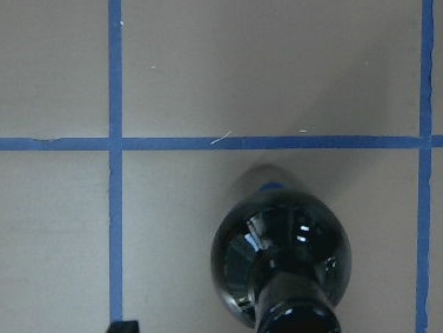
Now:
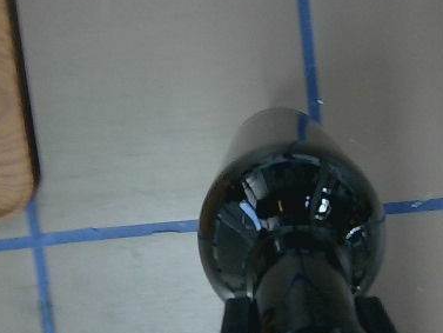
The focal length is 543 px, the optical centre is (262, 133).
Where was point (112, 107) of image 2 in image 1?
out of view
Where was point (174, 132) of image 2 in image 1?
out of view
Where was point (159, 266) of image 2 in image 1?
out of view
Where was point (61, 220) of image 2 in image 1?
out of view
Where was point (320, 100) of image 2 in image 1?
[120, 21]
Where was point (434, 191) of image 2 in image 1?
[235, 130]
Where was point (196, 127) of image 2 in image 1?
out of view
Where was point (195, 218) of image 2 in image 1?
out of view
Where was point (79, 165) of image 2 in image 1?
out of view
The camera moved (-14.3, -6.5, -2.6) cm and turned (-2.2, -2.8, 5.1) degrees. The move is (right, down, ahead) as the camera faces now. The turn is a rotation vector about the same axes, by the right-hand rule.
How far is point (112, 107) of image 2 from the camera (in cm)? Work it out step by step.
In image 1: out of view, so can't triangulate
Depth by eye ≈ 44.5 cm
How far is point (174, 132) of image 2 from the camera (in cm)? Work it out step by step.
In image 1: out of view, so can't triangulate
Depth by eye ≈ 44.6 cm
